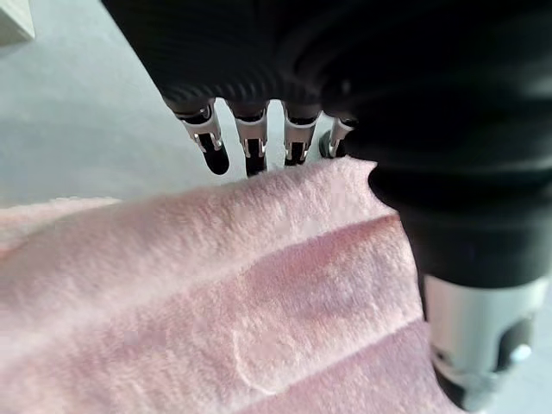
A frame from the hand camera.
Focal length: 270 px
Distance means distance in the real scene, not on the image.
pixel column 246, row 108 ↔ pixel column 249, row 103 distance: 1.5 centimetres
pixel column 508, row 249 / pixel column 483, row 357 distance: 3.6 centimetres
depth at pixel column 249, row 103: 9.1 centimetres
pixel column 436, row 247 to pixel column 134, row 47 straight line: 8.7 centimetres
camera-nearest of pixel column 246, row 108 and pixel column 436, row 247: pixel column 436, row 247
distance camera to pixel column 508, row 249: 4.8 centimetres
depth of pixel column 483, row 357: 6.8 centimetres
